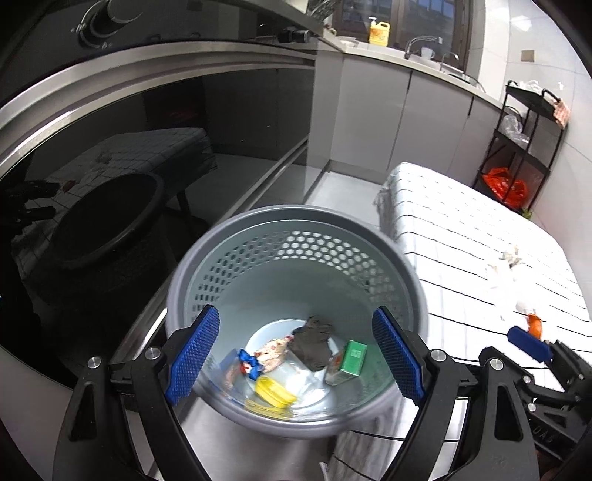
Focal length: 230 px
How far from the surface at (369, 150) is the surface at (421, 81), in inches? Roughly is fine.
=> About 20 in, straight-line.
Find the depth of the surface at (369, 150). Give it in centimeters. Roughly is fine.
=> Looks like 116 cm.
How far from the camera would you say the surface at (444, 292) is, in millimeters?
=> I'd estimate 240 mm.
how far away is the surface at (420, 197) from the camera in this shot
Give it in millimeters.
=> It's roughly 399 mm from the lens.
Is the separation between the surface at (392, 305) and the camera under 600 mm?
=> yep
